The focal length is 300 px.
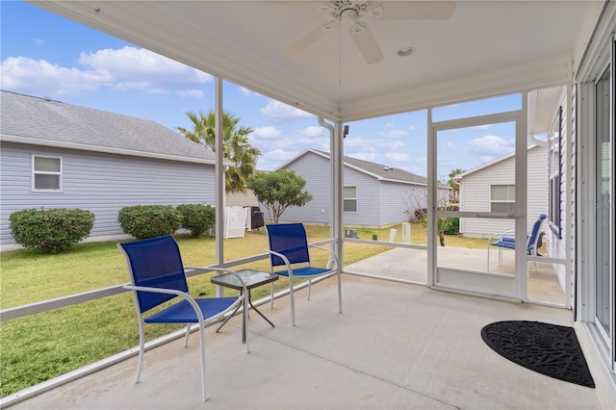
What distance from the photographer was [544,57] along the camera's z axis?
3.16 metres

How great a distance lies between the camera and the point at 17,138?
2.55 metres

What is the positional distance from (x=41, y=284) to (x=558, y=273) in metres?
6.16

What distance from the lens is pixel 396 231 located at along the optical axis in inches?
173

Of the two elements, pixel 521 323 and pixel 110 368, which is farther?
pixel 521 323

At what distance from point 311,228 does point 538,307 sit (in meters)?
3.01

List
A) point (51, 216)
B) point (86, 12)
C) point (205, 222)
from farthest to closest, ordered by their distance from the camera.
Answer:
point (205, 222) > point (51, 216) > point (86, 12)

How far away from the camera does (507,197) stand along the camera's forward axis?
354 cm

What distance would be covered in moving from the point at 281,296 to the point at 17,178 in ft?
9.11

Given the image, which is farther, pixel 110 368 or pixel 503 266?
pixel 503 266

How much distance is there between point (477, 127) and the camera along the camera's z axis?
374 centimetres

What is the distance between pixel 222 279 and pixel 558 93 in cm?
454

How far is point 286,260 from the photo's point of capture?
9.44 feet

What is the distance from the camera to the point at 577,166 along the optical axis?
275 centimetres

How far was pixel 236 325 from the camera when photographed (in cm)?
283

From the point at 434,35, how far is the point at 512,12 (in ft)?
1.92

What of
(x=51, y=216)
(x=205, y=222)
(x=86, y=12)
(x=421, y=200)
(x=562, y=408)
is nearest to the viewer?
(x=562, y=408)

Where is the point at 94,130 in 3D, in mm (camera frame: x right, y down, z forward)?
(-2006, -702, 2803)

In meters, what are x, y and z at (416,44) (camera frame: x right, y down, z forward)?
(1.05, -1.55, 2.88)

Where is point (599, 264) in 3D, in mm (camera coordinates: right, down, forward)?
(2434, 495, 2490)

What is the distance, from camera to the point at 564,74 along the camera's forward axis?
3.14 meters

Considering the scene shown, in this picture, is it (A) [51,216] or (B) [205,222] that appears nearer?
(A) [51,216]

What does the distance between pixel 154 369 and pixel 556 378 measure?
2722 millimetres
